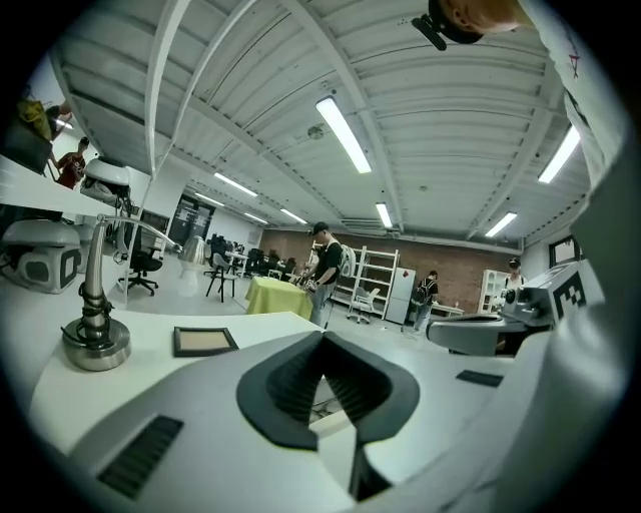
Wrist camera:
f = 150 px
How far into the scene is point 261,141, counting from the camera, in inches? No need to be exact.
85 in
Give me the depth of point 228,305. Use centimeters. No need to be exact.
224 cm
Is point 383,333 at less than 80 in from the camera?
no
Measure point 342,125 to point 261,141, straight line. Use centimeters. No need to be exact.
160 cm
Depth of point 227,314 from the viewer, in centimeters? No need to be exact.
194 cm
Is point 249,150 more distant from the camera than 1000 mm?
yes
